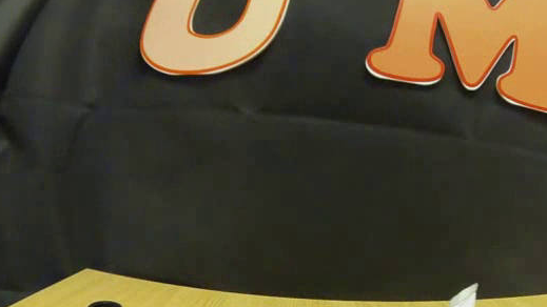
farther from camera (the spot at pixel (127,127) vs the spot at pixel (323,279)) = spot at pixel (127,127)
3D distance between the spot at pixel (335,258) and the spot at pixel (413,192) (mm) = 175
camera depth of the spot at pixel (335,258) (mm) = 512
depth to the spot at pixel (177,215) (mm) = 568
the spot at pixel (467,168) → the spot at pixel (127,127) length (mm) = 607
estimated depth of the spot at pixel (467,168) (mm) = 477
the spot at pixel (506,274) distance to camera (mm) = 452
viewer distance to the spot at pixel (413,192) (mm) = 492
